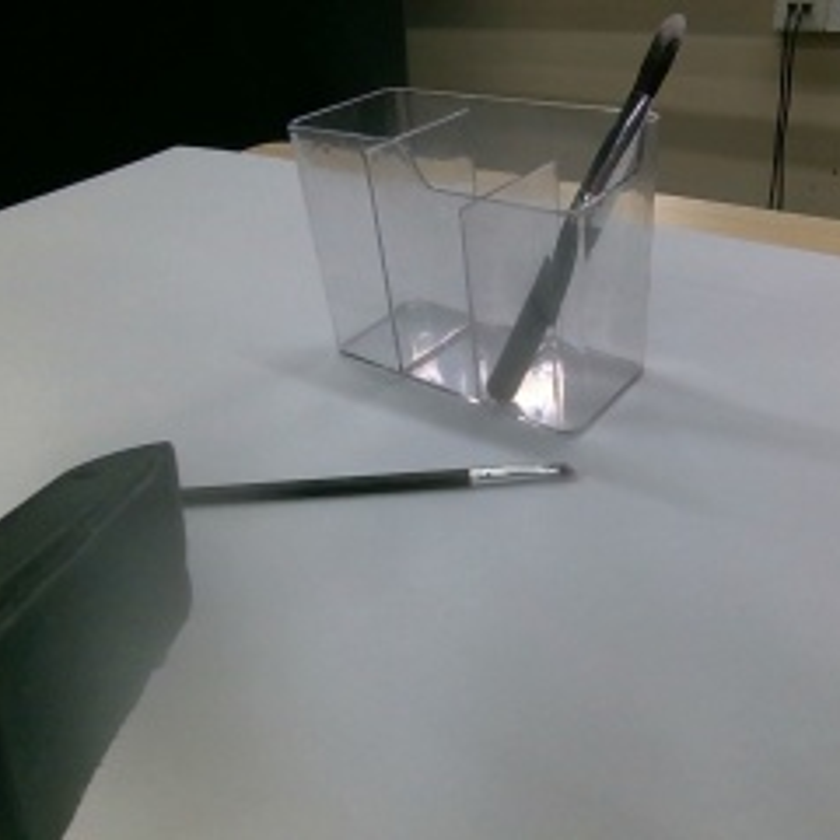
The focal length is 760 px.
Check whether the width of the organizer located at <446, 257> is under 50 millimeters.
No.
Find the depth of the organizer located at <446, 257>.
26.5 centimeters from the camera.
